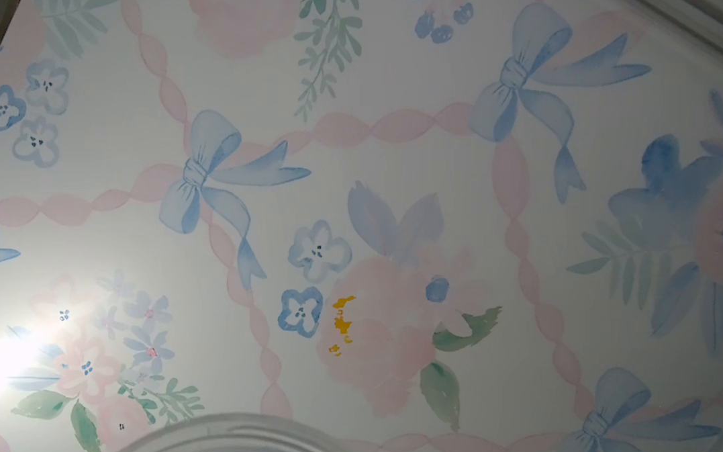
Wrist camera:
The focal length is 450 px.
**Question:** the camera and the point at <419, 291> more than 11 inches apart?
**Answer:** yes

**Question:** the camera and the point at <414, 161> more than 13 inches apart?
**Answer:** yes

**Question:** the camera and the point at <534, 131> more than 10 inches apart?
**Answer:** yes

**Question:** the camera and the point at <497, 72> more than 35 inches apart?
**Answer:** no

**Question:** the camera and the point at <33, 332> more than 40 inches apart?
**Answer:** no

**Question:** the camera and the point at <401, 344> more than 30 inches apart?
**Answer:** no

